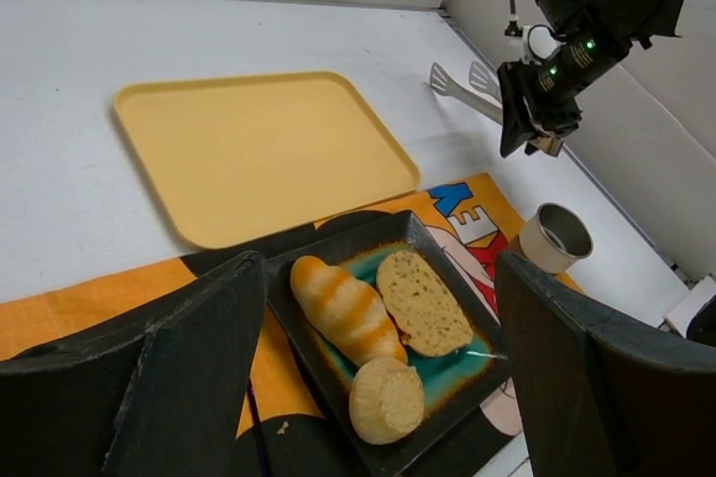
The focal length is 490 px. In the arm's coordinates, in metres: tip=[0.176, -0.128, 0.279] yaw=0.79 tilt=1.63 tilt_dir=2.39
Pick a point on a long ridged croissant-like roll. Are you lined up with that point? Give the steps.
Long ridged croissant-like roll: at (344, 308)
Spot straight below the gripper: (226, 473)
Offset right in the image ≈ 0.061 m
Offset up in the image ≈ 0.123 m
Image right, in the arm's axes = (cos(yaw), sin(yaw)) = (cos(0.79), sin(0.79)) = (0.704, 0.710)
Image up, in the arm's axes = (-sin(yaw), cos(yaw)) = (-0.710, 0.704)
Move = offset right × image right + offset up × image up = 0.061 × (0.704, 0.710) + 0.123 × (-0.710, 0.704) = (-0.044, 0.130) m
Goal = tip + move = (0.176, -0.128) + (-0.044, 0.130) = (0.132, 0.002) m
Distance to move = √((-0.044)² + 0.130²) = 0.137 m
Lined up (within 0.02 m)? 0.137 ≥ 0.02, so no
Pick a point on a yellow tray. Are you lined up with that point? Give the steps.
Yellow tray: at (249, 157)
Spot straight below the gripper: (226, 473)
Offset right in the image ≈ -0.048 m (measured in the arm's xy plane; from this camera angle, the point appears right of the landing spot)
Offset up in the image ≈ 0.303 m
Image right, in the arm's axes = (cos(yaw), sin(yaw)) = (cos(0.79), sin(0.79)) = (0.704, 0.710)
Image up, in the arm's axes = (-sin(yaw), cos(yaw)) = (-0.710, 0.704)
Move = offset right × image right + offset up × image up = -0.048 × (0.704, 0.710) + 0.303 × (-0.710, 0.704) = (-0.249, 0.179) m
Goal = tip + move = (0.176, -0.128) + (-0.249, 0.179) = (-0.073, 0.051) m
Distance to move = √((-0.249)² + 0.179²) = 0.307 m
Lined up (within 0.02 m)? 0.307 ≥ 0.02, so no
